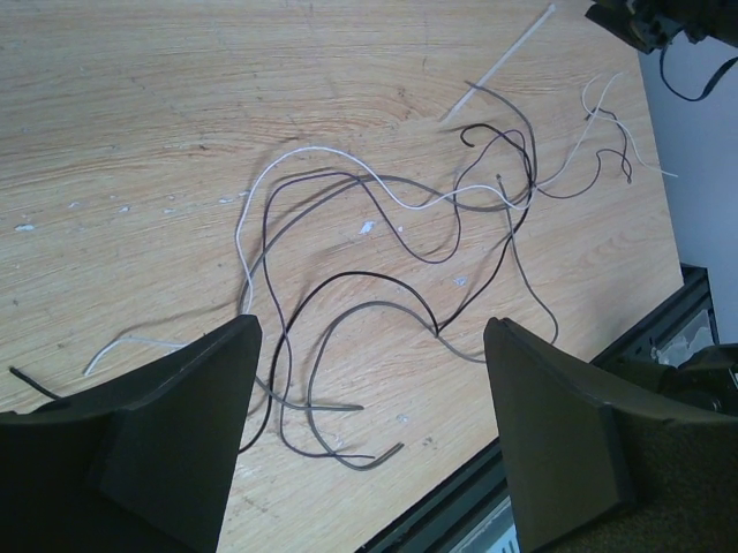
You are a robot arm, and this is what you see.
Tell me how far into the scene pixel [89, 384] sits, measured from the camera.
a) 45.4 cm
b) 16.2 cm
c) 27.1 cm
c)
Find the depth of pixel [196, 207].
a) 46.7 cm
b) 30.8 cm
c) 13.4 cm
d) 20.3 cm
b)
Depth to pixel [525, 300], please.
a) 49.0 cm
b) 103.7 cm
a)
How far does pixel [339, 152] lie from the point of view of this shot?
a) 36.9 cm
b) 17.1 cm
a)
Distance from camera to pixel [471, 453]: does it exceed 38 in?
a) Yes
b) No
b)
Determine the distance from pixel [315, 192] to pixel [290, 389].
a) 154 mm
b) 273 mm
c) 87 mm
a)
